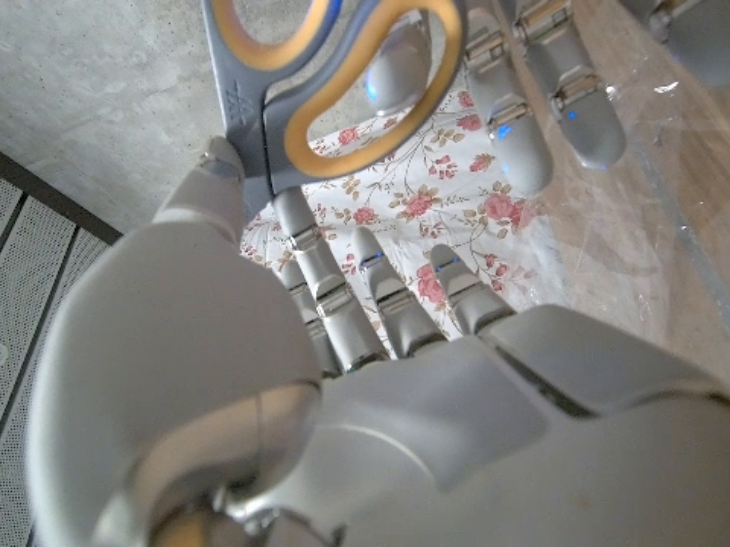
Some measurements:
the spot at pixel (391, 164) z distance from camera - 0.846 meters
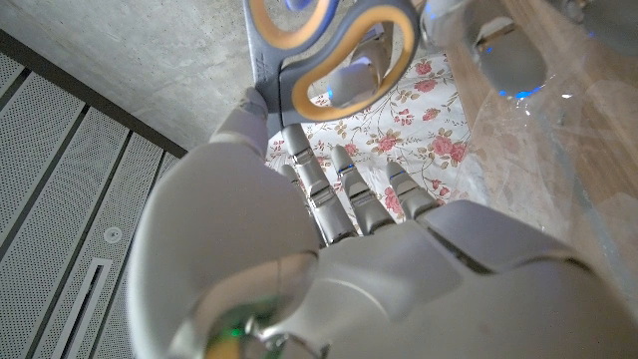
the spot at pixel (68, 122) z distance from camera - 1.014 meters
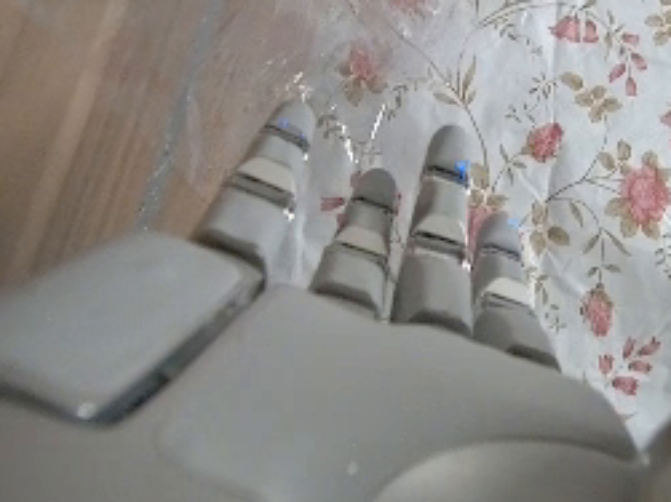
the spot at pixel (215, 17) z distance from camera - 0.323 meters
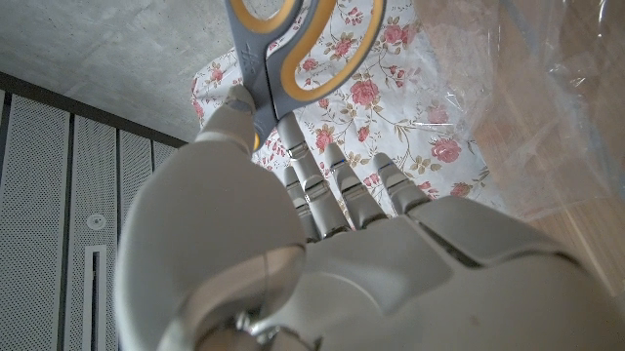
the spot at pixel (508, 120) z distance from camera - 0.381 meters
